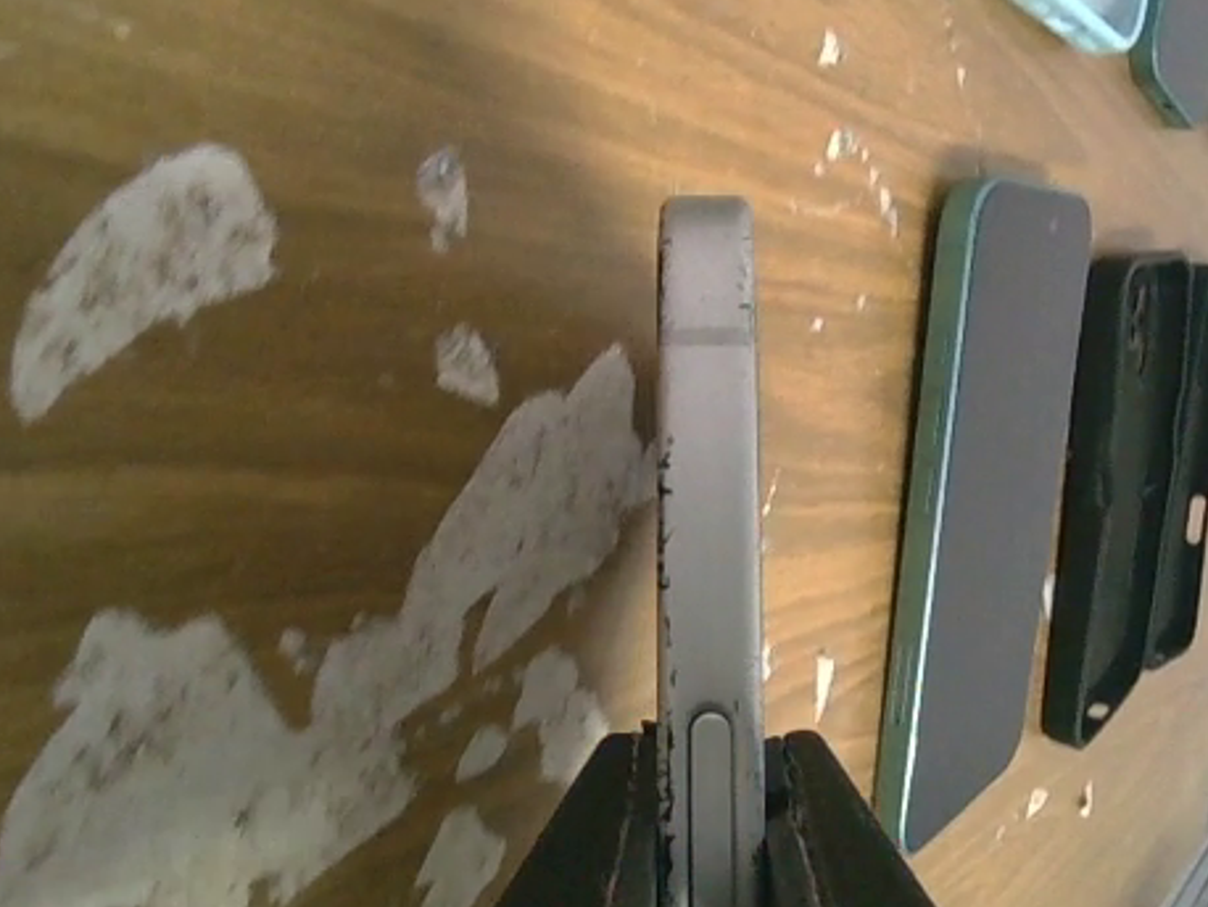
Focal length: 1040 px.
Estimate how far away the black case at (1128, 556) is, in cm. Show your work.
Actual span ≈ 15.4 cm
Edge pixels: (1106, 720), (1170, 255)
Apparent span = √((1170 − 1106)² + (720 − 255)²) = 469 px
Depth = focal length × actual span / apparent span = 1040 × 15.4 / 469 = 34.1 cm
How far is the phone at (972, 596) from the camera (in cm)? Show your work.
Actual span ≈ 14.4 cm
Edge pixels: (946, 825), (1020, 184)
Apparent span = √((1020 − 946)² + (825 − 184)²) = 645 px
Depth = focal length × actual span / apparent span = 1040 × 14.4 / 645 = 23.2 cm
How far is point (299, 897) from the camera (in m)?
0.11
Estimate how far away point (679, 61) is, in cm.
13.6
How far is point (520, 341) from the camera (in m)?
0.12
